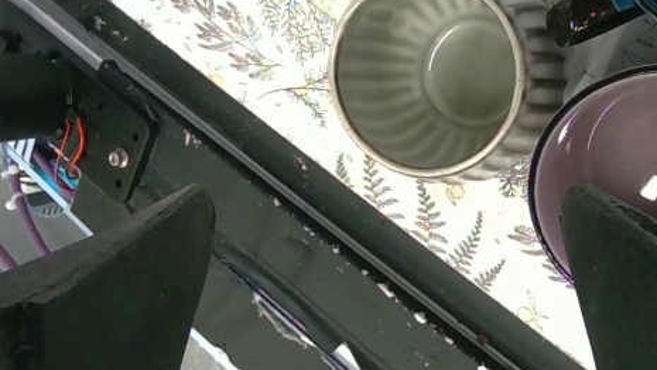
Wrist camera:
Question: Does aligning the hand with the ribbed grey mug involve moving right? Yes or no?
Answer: Yes.

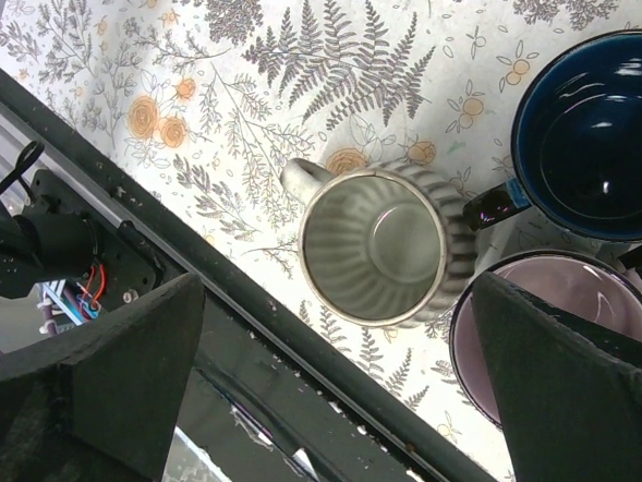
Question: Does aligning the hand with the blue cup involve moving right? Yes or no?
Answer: Yes.

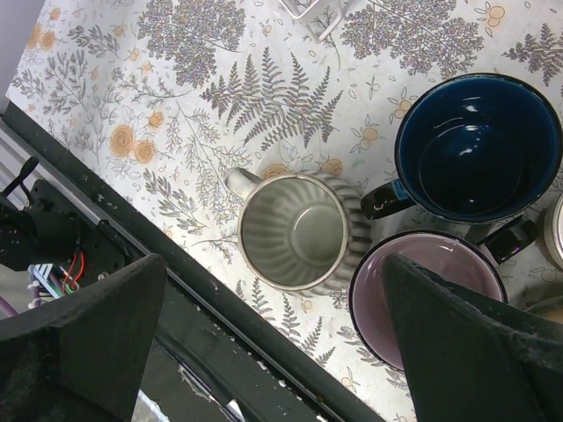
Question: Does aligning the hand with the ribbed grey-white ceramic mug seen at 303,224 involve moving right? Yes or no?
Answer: Yes.

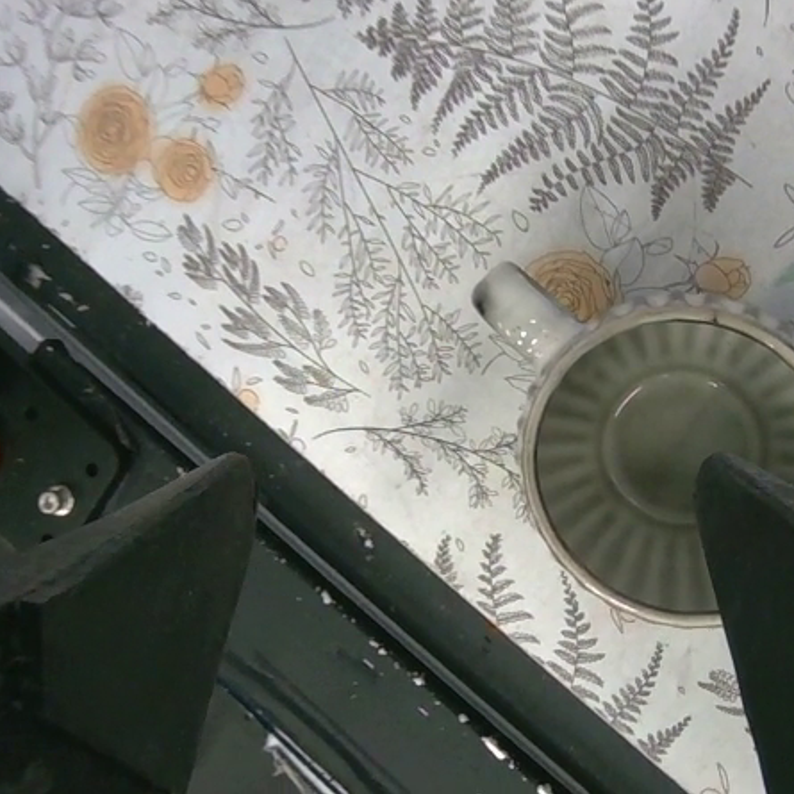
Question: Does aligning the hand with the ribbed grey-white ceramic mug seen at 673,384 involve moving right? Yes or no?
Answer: Yes.

